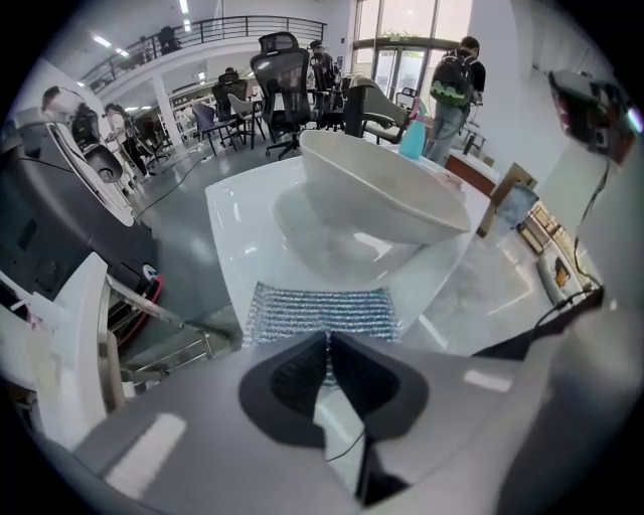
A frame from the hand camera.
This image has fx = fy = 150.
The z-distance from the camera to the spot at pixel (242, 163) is 56.8 inches.
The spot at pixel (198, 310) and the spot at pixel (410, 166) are 40.0 inches apart.
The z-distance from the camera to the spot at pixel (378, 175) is 13.2 inches.
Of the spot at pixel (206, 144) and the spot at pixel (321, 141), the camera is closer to the spot at pixel (321, 141).
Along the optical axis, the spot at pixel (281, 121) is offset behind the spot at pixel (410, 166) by 29.5 inches.
